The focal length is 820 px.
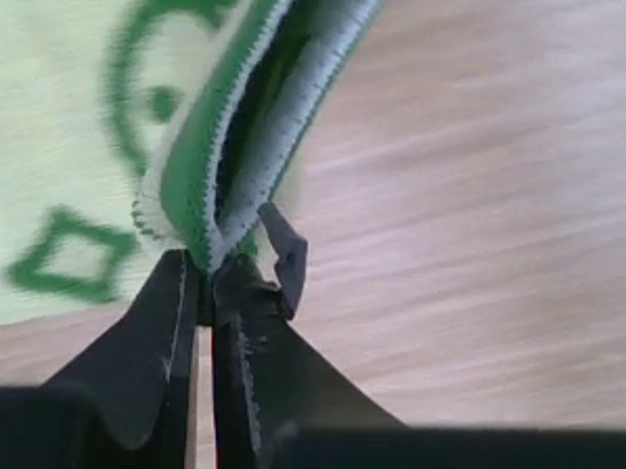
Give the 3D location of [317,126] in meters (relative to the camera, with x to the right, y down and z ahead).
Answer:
(0.001, -0.031, 0.237)

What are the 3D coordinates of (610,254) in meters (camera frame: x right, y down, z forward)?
(0.086, 0.005, 0.252)

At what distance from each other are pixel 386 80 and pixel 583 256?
8.0 cm

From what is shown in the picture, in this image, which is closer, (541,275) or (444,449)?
(444,449)

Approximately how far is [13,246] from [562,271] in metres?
0.17

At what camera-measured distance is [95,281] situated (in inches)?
10.29

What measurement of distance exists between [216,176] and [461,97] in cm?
10.9

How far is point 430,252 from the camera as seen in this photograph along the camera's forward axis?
0.831 ft

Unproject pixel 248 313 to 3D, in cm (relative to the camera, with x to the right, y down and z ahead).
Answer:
(-0.9, 1.1, 11.5)

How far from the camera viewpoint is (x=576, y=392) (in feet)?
0.90

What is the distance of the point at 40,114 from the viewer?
236 millimetres

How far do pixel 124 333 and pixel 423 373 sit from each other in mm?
183

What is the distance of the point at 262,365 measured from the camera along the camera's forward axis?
0.10 m

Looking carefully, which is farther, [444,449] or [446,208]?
[446,208]

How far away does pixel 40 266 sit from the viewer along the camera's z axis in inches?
10.23

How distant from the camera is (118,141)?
9.45 inches

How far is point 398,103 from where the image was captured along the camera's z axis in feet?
0.76

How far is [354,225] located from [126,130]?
74mm

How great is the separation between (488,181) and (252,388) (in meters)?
0.17

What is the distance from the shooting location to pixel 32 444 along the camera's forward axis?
3.9cm
